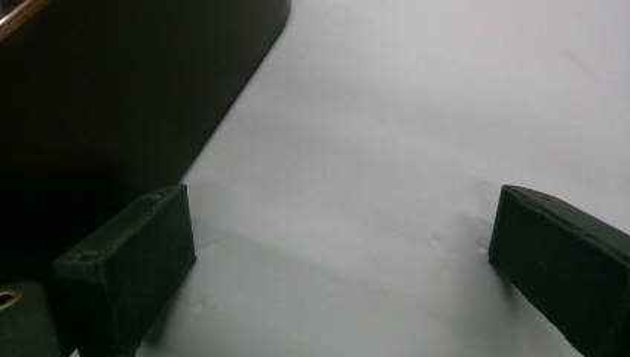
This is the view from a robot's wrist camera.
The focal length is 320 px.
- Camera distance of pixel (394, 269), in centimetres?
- 11.5cm
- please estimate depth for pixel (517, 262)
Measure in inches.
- 3.2in
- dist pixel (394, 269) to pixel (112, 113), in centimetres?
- 10.3cm
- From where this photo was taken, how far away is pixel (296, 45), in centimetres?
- 16.6cm
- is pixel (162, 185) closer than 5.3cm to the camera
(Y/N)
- N
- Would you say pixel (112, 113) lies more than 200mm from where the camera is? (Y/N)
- N
